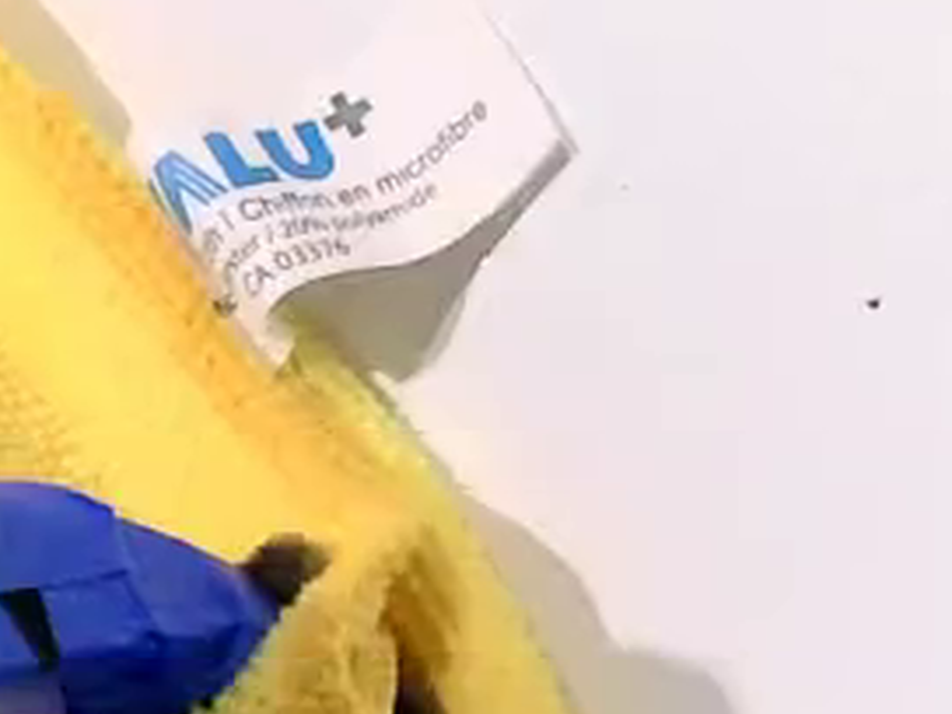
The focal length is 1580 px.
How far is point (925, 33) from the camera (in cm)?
12.9
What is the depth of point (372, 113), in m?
0.15
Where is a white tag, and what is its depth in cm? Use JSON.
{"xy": [411, 145], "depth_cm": 15.3}
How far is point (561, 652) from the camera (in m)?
0.16
